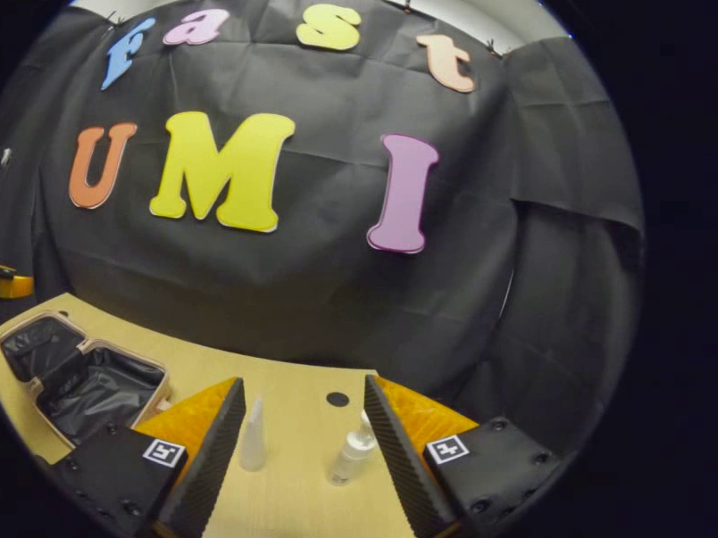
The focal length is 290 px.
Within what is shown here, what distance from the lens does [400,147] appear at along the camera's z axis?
70.8 cm

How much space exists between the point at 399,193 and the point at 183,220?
0.569 m

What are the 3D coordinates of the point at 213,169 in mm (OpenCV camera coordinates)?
(-357, -297, 648)

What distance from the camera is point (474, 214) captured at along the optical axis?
818mm

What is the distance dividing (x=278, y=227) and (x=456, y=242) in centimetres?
49.5

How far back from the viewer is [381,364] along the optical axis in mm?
846

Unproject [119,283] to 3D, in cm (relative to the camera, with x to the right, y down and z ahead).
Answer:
(-70.8, 4.3, 66.2)

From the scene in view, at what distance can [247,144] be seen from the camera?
0.645m

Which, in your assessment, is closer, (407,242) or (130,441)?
(130,441)

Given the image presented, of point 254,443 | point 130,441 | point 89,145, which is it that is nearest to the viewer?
point 130,441

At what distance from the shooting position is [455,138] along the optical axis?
75.0cm

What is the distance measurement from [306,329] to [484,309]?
0.570 metres

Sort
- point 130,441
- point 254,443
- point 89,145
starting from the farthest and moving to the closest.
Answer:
1. point 89,145
2. point 254,443
3. point 130,441

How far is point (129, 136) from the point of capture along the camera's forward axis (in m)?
0.595

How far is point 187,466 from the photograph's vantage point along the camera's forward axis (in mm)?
57

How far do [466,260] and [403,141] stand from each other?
0.420 metres

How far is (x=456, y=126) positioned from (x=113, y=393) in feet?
3.783

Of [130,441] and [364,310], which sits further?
[364,310]

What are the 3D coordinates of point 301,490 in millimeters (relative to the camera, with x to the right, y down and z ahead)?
(-66, 408, 339)

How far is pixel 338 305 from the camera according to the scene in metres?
0.776

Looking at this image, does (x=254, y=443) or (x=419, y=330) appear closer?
(x=254, y=443)

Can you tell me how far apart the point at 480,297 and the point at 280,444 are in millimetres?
723

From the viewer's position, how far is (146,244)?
0.650 metres
